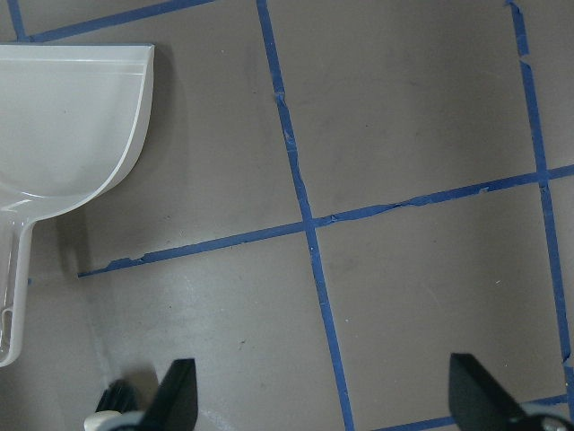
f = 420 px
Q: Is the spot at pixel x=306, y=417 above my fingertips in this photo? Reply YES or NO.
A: NO
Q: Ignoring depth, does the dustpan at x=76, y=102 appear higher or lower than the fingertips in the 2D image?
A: higher
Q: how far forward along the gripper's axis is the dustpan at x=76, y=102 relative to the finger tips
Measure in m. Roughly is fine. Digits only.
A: 0.28
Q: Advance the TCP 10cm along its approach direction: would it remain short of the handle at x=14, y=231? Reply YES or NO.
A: YES
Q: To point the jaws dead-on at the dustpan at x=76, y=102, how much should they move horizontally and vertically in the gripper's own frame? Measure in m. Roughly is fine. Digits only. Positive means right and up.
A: -0.23, 0.14
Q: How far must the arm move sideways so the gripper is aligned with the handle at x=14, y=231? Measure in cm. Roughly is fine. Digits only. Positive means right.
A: -26
